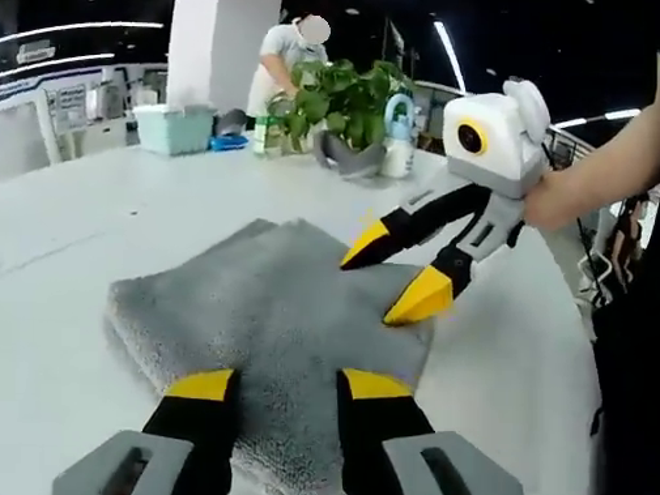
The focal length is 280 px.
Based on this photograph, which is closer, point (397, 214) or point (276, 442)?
point (276, 442)

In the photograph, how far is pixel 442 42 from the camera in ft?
10.88

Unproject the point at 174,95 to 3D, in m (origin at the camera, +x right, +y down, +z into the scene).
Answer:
(-1.954, -1.991, 2.783)

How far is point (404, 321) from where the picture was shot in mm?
174

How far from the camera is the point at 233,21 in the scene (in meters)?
2.29

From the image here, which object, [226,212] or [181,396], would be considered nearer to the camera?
[181,396]

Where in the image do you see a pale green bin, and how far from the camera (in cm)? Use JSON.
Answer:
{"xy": [175, 128], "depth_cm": 55.7}

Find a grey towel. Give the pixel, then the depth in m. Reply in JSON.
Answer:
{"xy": [263, 315], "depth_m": 0.138}

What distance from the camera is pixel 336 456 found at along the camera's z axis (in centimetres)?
8.5

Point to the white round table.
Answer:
(8, 323)

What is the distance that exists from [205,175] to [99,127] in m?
2.22

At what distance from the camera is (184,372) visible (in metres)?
0.10

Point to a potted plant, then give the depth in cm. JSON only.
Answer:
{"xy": [343, 93], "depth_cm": 56.2}

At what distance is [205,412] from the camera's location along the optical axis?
0.07 meters

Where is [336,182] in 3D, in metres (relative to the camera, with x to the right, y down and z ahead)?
(0.014, -0.128, 0.536)

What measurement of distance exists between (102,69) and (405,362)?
23.320ft

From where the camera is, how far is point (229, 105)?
9.221 feet

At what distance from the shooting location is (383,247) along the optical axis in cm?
22.0

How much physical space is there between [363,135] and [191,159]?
40.1 centimetres

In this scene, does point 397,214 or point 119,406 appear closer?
point 119,406
